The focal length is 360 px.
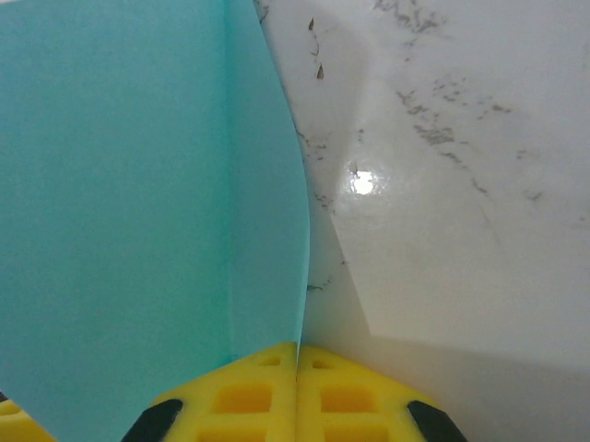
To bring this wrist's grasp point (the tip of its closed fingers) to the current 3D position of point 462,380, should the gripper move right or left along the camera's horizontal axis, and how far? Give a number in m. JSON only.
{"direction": "right", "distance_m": 0.031}

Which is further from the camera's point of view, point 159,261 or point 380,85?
point 159,261

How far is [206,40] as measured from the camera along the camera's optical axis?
9.0cm

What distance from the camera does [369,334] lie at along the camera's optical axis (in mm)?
80

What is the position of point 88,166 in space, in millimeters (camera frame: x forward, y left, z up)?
(78, 45, 13)

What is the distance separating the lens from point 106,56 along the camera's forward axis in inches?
3.06

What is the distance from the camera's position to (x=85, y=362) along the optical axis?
0.280 feet

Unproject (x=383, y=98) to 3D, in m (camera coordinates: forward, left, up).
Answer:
(0.069, -0.017, 0.024)

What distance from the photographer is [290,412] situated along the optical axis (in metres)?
0.06

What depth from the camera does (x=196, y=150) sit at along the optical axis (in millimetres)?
94

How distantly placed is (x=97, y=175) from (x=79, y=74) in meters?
0.02

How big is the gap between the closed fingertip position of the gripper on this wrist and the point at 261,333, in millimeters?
16

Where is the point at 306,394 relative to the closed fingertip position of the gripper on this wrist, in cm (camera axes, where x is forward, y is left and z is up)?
(-2.7, -0.2, 0.5)

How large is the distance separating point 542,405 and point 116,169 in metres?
0.09

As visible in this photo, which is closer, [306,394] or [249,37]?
[306,394]

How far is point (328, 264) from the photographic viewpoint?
84 millimetres

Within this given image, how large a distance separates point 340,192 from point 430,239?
21mm

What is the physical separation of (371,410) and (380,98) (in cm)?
5.9

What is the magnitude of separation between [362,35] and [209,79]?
4.2cm

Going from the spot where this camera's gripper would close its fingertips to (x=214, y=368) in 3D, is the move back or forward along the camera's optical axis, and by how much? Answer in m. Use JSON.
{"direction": "forward", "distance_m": 0.018}

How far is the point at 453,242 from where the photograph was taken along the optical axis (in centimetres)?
6.5

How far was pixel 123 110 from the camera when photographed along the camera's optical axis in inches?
3.20

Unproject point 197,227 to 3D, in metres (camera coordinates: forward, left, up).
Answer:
(0.098, 0.026, -0.001)
